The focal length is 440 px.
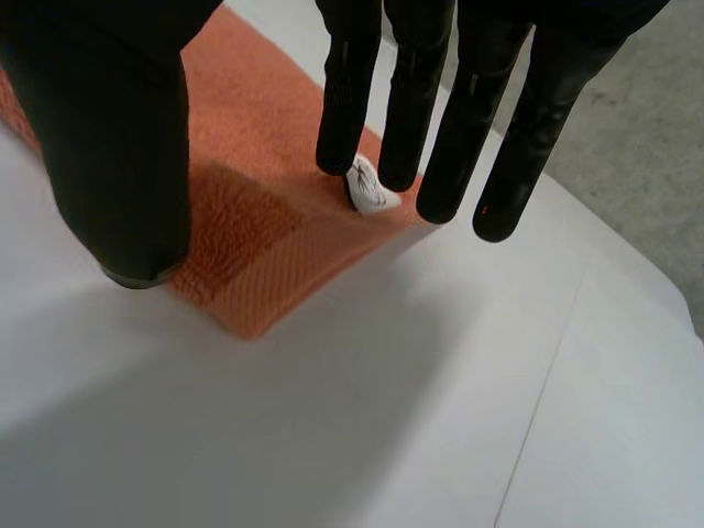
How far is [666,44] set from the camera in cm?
48.7

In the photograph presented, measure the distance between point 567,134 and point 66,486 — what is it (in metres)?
0.624

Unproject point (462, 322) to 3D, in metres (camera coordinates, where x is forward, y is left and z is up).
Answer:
(0.195, -0.051, -0.028)

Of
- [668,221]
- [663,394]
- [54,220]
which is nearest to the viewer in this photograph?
[54,220]

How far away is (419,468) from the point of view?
0.129 metres

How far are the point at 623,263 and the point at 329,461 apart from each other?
1.463 feet

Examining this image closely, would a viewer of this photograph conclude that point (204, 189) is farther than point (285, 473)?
Yes

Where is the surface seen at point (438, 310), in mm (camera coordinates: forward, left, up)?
(190, -39, -22)

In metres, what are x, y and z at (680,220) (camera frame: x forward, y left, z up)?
(0.522, -0.404, 0.048)

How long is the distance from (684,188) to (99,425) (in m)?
0.630

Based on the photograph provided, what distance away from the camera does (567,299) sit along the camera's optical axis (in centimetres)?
28.2

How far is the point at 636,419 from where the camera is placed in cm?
22.0

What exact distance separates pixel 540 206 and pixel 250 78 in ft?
0.993

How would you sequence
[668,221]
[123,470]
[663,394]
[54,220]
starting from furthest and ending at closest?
[668,221] > [663,394] > [54,220] > [123,470]

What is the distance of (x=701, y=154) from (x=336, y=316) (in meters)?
0.555

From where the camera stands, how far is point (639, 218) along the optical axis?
0.543 meters

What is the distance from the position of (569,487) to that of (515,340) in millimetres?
68

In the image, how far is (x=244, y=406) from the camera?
11.3 cm

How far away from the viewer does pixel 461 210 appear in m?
0.288

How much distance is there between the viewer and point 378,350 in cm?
15.2

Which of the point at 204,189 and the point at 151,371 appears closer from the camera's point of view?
the point at 151,371

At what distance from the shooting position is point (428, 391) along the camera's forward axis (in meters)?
0.152

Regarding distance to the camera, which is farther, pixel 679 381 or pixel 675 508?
pixel 679 381
